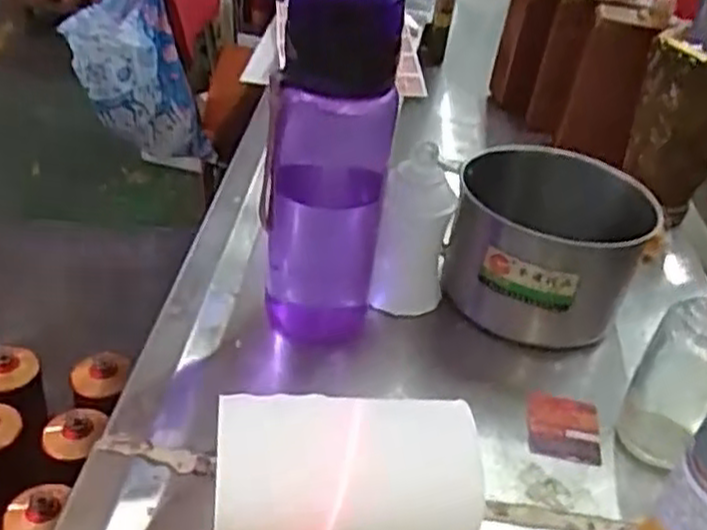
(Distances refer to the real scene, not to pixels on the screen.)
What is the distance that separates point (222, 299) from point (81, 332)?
0.98 meters

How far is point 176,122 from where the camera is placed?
1278mm

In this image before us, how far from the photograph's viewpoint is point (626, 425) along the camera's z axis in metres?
0.50

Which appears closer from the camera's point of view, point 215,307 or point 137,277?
point 215,307

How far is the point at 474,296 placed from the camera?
564mm

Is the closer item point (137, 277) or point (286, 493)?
point (286, 493)

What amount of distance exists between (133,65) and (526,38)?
579 mm

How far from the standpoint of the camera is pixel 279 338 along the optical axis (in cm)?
53.4

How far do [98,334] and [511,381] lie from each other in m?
1.03

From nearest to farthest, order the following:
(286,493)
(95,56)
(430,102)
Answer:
(286,493)
(430,102)
(95,56)

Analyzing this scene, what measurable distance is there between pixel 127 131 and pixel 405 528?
97.6 cm

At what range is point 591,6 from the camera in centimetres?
77.9

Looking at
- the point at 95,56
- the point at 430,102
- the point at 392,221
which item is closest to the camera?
the point at 392,221

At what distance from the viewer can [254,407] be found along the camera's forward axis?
39.4 centimetres

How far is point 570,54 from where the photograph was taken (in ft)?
2.61

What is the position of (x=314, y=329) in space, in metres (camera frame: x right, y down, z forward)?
(-0.026, 0.044, 0.534)

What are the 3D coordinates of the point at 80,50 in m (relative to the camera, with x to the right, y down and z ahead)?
(-0.395, -0.310, 1.139)

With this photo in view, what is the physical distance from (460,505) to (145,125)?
1.00 meters

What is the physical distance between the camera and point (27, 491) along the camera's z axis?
0.91 metres

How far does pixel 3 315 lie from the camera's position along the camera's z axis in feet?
5.07

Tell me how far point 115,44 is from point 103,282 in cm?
53.9

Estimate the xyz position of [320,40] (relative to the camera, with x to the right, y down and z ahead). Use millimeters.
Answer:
(-19, -130, 461)

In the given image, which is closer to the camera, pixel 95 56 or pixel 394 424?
pixel 394 424
